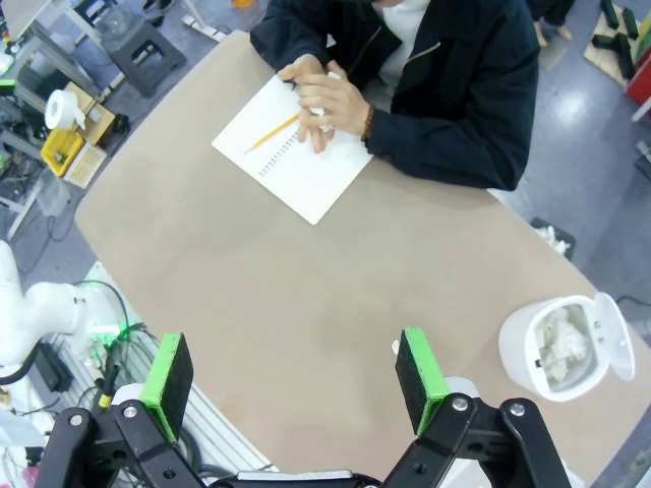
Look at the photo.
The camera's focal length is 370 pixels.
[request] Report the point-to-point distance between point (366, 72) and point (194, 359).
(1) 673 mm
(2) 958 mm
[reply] (1) 673 mm
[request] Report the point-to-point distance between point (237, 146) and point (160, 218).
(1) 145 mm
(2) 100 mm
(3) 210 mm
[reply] (3) 210 mm
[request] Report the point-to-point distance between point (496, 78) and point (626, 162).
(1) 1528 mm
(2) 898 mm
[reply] (1) 1528 mm
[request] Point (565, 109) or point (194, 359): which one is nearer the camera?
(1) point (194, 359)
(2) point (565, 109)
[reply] (1) point (194, 359)
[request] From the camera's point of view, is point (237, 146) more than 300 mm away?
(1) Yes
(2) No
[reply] (1) Yes
